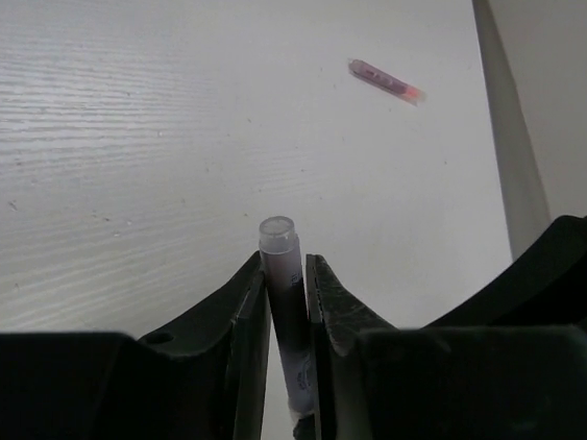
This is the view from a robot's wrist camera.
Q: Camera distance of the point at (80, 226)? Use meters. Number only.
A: 0.195
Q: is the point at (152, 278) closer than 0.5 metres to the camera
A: yes
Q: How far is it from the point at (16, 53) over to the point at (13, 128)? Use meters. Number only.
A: 0.034
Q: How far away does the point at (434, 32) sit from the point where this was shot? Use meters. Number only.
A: 0.484
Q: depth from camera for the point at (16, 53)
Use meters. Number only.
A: 0.181
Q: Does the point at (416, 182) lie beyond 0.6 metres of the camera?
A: no
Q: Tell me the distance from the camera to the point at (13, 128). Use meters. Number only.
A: 0.179
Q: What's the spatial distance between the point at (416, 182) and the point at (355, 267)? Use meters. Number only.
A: 0.139
